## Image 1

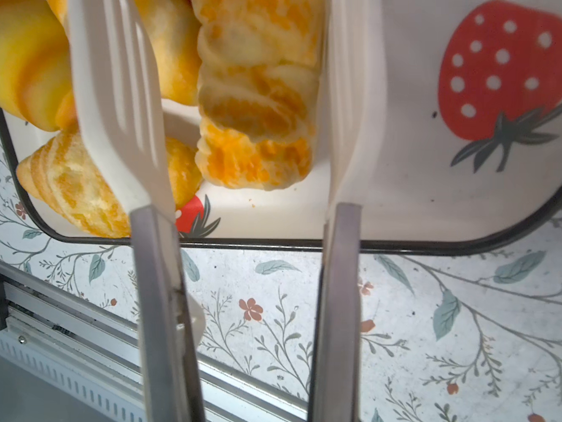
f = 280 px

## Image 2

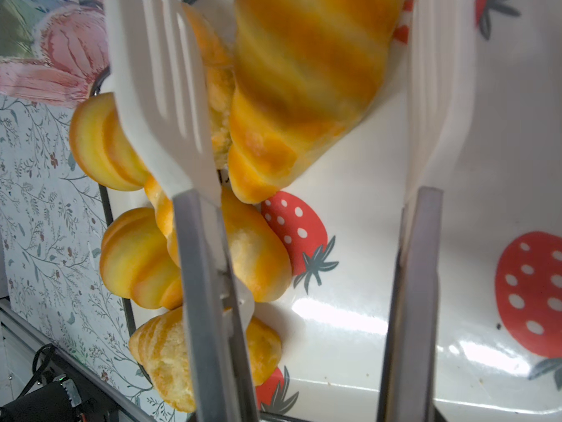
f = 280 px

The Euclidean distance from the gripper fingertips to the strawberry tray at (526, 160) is 11.9 cm.
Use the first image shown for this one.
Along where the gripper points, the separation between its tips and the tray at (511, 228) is 5.3 cm.
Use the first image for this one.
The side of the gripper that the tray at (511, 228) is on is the right.
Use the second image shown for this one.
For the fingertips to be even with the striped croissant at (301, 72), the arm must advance 6.8 cm.
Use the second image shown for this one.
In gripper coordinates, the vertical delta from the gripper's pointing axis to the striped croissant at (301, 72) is 9.0 cm up.
